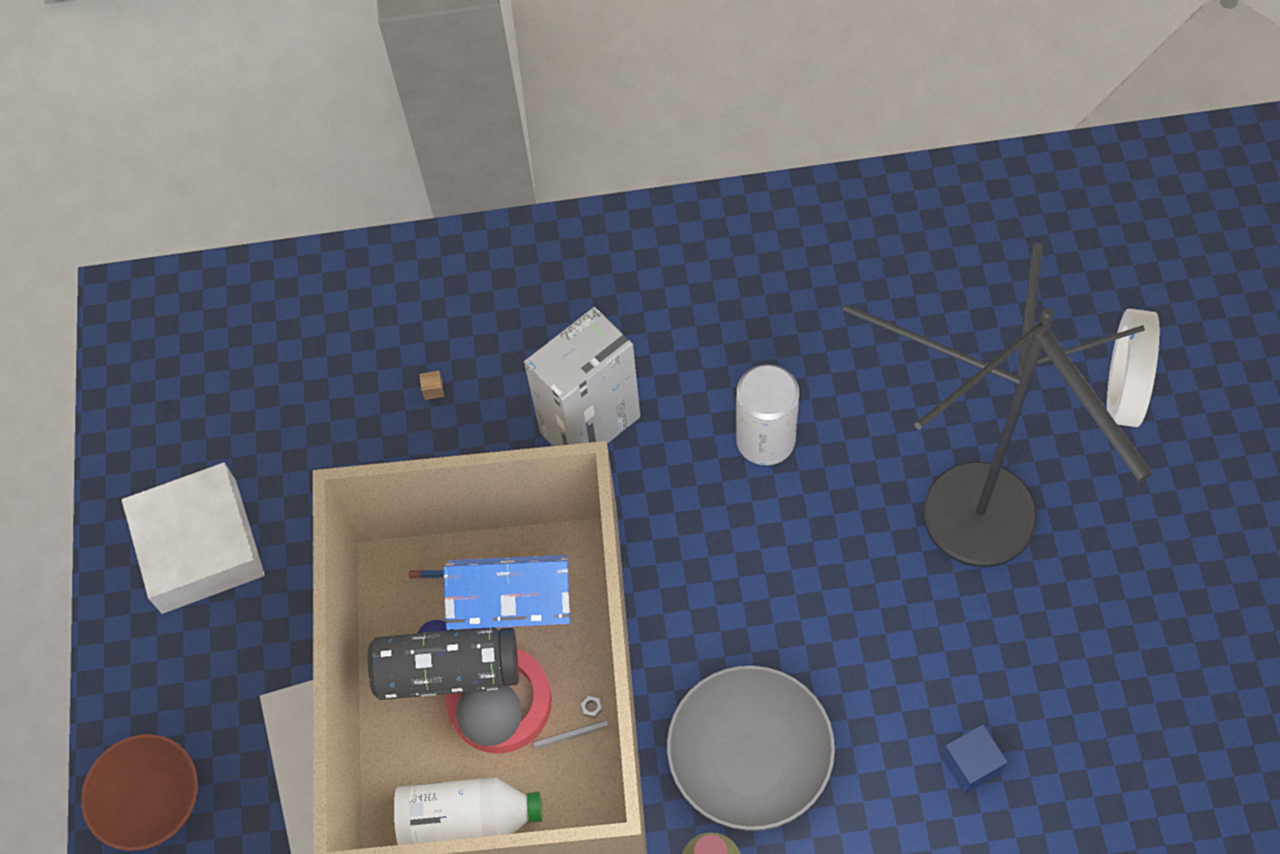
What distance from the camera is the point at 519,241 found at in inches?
79.72

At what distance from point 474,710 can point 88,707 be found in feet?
1.436

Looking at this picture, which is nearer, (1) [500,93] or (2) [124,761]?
(2) [124,761]

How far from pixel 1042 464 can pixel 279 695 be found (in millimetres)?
867

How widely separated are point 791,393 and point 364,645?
530 mm

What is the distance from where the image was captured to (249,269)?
202.5 centimetres

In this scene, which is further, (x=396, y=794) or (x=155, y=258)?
(x=155, y=258)

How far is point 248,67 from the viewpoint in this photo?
10.973 feet

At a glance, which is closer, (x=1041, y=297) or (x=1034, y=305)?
(x=1034, y=305)

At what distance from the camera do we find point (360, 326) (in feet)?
6.506

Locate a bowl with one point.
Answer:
[750,748]

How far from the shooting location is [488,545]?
184.8 cm

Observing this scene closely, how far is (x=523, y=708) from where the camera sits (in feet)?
5.790

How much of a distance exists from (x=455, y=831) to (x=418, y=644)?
187 mm

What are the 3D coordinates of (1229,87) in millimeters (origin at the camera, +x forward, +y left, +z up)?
(2655, -930, 535)

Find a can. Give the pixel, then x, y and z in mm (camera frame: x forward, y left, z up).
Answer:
(766, 414), at (1771, -133, 13)

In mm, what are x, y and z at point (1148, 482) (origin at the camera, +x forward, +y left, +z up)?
(1849, -558, -61)

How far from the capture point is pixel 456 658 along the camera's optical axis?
1.649 meters

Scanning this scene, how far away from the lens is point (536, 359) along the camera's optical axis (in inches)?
69.12
